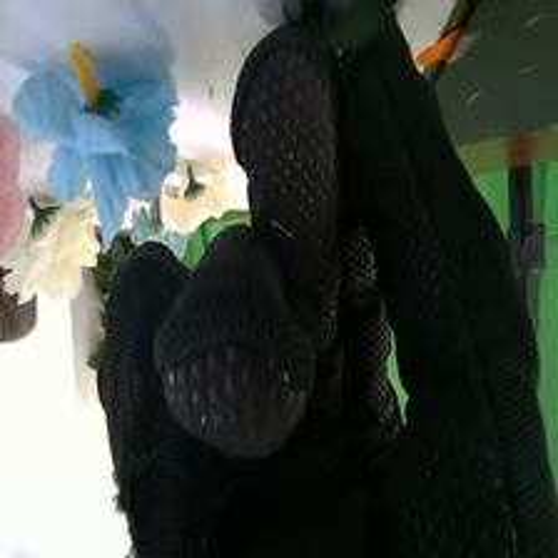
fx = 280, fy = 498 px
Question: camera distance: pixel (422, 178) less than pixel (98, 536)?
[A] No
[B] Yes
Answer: B

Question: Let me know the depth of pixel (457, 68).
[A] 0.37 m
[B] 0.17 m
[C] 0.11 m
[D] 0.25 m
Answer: C

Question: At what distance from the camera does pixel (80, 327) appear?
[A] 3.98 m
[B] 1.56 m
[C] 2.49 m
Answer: C

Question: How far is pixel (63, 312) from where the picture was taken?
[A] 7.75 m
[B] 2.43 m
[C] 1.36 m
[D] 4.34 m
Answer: B

